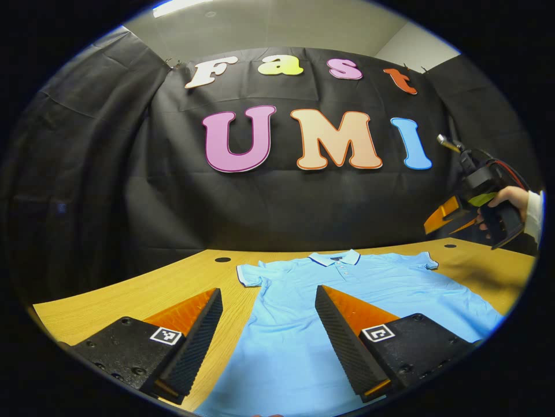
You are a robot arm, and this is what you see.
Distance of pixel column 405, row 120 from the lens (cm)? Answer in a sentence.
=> The camera sees pixel column 405, row 120 at a depth of 57.3 cm.
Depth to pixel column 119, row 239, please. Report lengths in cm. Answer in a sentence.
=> From the lens, pixel column 119, row 239 is about 56.5 cm away.
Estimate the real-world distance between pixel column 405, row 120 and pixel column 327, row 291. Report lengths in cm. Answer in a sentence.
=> The segment joining pixel column 405, row 120 and pixel column 327, row 291 has a length of 85.2 cm.
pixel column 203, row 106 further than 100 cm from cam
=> No.
